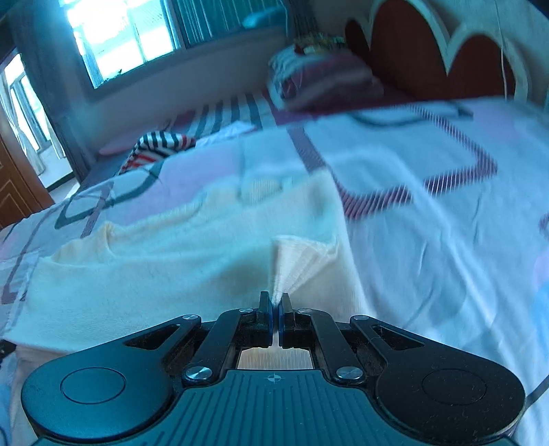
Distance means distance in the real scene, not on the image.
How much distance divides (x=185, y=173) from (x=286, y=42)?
5.465 ft

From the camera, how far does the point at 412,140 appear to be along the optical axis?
286 mm

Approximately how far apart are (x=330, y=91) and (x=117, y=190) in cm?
104.4

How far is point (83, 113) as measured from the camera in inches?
55.60

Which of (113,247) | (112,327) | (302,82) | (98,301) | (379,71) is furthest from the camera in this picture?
(379,71)

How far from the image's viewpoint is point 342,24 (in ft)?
4.216

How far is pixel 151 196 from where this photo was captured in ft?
1.037

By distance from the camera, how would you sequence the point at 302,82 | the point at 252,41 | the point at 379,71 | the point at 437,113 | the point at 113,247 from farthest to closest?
the point at 252,41 > the point at 379,71 > the point at 302,82 > the point at 437,113 > the point at 113,247

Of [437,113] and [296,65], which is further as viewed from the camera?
[296,65]

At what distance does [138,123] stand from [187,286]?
1.895 m

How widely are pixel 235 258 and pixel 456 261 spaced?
177 mm

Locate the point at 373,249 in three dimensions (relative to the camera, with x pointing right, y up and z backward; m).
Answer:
(0.080, -0.010, -0.192)

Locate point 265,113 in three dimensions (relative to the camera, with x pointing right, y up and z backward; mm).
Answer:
(-36, 627, -1189)

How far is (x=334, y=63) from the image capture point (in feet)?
3.192

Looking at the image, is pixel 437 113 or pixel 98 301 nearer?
pixel 98 301

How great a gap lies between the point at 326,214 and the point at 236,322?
0.481 feet

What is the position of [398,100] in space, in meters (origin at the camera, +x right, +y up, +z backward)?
(0.614, 0.663, -1.003)

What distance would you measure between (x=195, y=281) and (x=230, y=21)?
208.4 centimetres

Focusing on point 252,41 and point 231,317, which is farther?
point 252,41

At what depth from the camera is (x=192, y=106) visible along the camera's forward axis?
1.612m

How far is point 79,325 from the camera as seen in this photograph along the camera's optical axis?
182 mm

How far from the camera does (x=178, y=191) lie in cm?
30.7

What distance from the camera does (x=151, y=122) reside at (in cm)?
160.4
